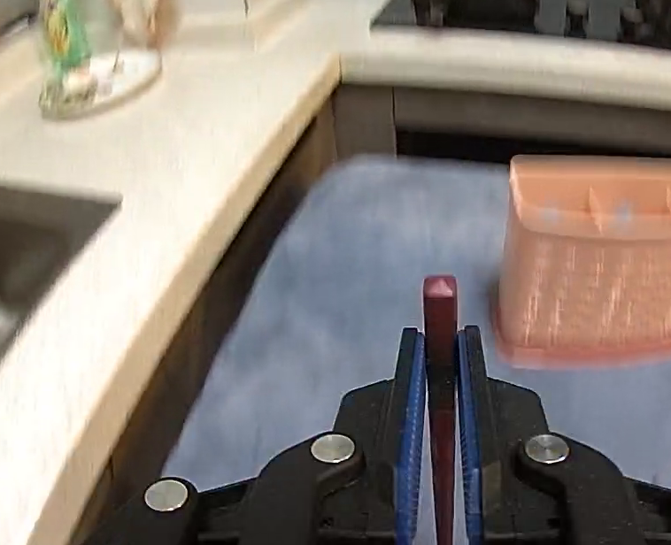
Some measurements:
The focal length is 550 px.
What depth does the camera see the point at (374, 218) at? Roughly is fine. 22 inches
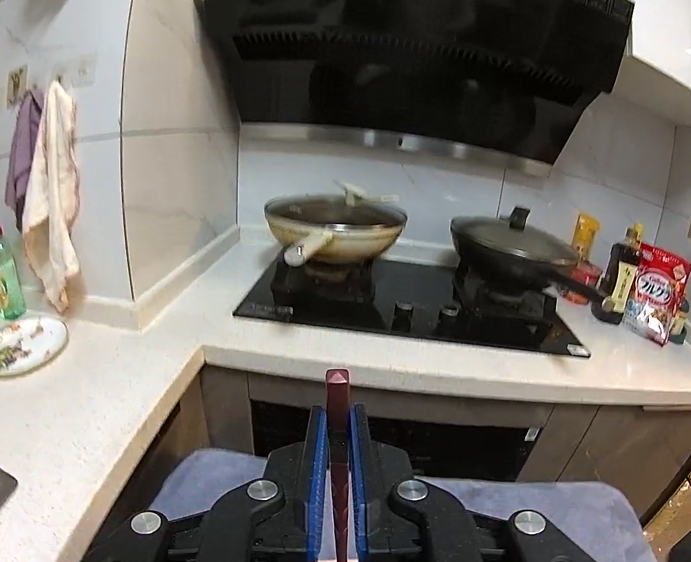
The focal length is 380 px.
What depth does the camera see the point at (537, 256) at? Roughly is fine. 28 inches
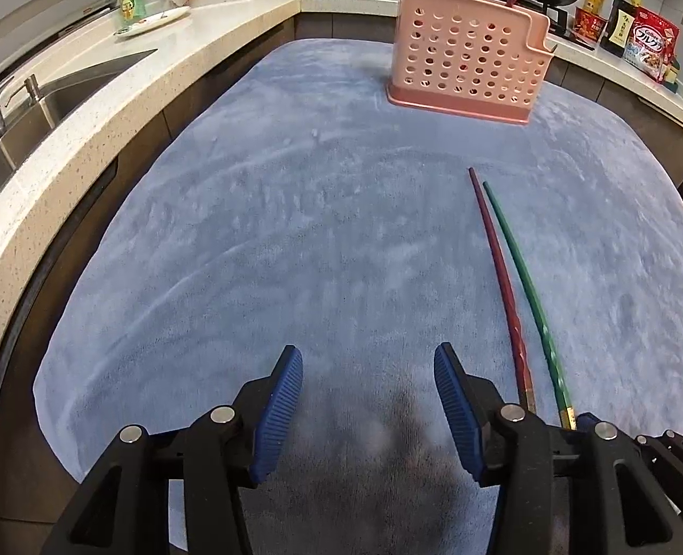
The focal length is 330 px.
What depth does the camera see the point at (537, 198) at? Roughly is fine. 10 inches
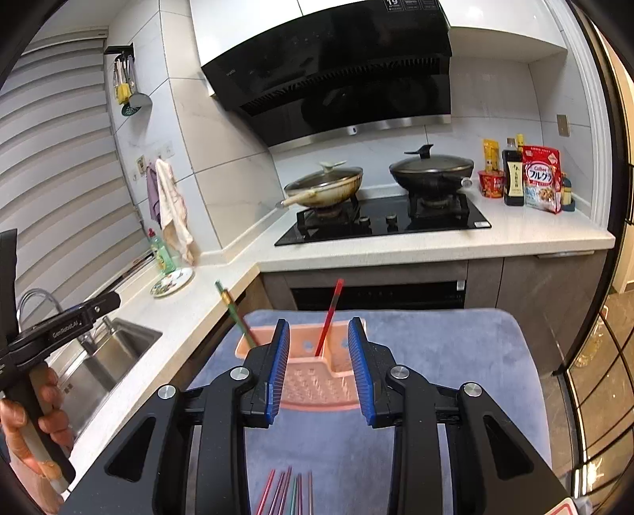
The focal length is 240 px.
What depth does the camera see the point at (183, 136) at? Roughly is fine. 26 inches
